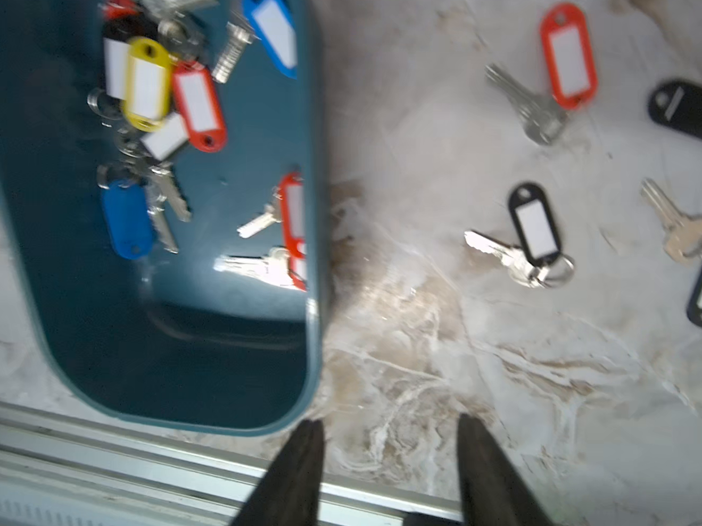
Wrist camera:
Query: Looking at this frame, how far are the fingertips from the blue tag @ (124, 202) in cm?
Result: 22.4 cm
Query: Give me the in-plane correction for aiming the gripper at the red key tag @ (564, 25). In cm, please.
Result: 8.6 cm right, then 9.5 cm up
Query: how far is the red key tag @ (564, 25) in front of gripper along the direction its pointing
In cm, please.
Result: 14.7 cm
